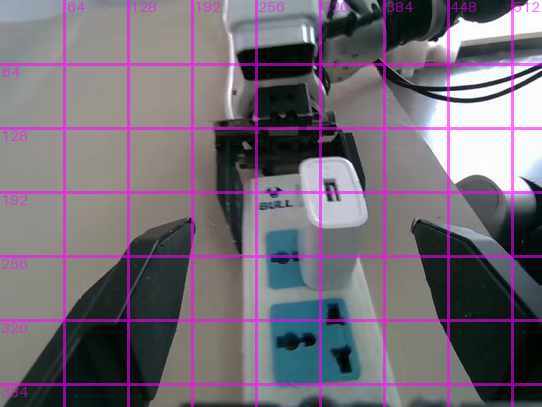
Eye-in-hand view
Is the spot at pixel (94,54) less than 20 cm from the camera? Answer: No.
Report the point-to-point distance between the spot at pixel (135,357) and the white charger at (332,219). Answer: 8.6 cm.
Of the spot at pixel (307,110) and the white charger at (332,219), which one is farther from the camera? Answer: The spot at pixel (307,110).
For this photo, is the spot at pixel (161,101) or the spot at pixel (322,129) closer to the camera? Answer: The spot at pixel (322,129).
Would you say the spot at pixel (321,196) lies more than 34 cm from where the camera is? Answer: No.
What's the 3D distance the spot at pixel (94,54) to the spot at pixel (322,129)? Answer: 42.6 cm.
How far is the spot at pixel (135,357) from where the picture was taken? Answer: 6.5 cm.
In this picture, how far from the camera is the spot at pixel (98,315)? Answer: 6.1 cm.
